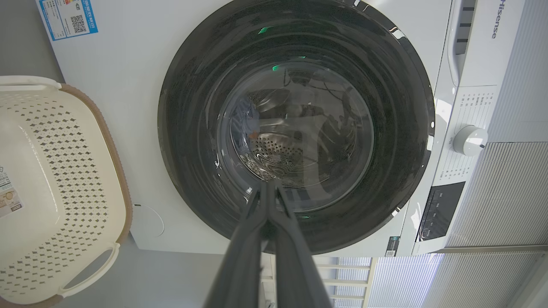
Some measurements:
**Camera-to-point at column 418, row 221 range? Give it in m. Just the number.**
0.439

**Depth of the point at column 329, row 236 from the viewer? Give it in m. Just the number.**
0.413

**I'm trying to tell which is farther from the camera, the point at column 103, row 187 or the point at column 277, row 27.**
point at column 103, row 187

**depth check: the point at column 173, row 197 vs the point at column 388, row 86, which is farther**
point at column 173, row 197

